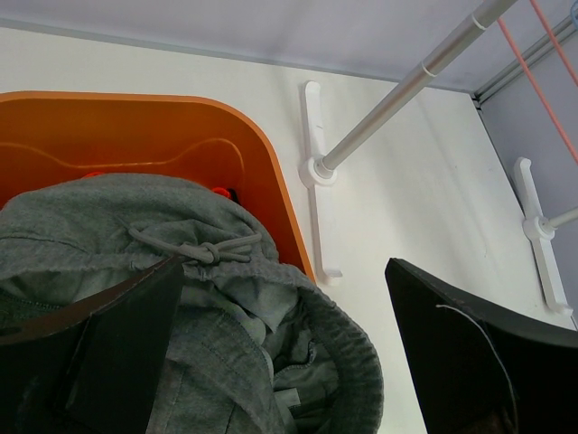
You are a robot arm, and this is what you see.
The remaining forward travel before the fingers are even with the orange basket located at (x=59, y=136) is one hundred ninety-two millimetres.
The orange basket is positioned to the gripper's left.
